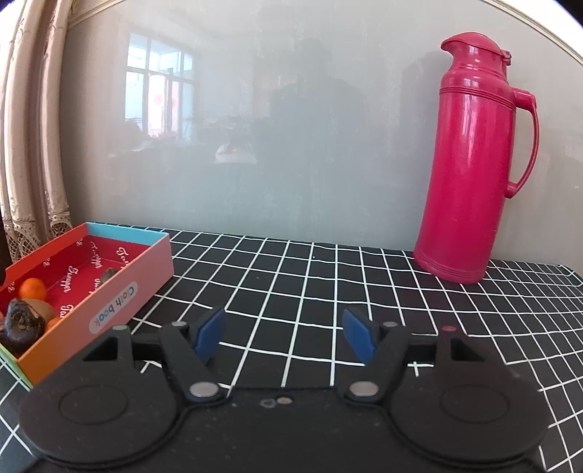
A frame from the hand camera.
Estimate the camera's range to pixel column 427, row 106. Estimated at 36.6 centimeters.
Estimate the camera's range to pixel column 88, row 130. Estimated at 46.6 centimeters.
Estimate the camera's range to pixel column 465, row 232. Estimated at 32.8 centimeters.
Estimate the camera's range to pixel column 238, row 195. Estimated at 48.1 centimeters.
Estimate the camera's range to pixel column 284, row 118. Estimated at 41.7 centimeters.
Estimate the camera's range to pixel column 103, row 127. Estimated at 46.1 centimeters.
